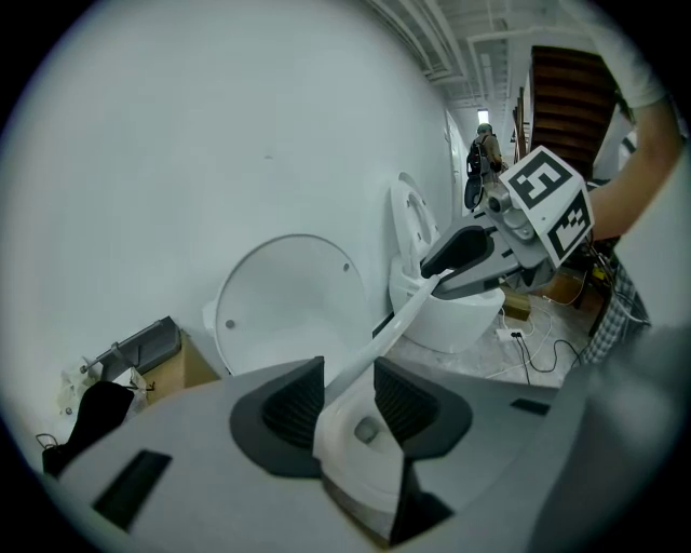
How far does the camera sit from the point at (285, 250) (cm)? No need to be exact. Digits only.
29
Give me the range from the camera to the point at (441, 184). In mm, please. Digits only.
1614
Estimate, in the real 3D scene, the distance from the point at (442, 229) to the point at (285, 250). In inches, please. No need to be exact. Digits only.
84
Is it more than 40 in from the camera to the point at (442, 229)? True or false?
true
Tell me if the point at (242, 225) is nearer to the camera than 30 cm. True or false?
false
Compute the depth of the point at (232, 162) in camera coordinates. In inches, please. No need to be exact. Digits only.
13
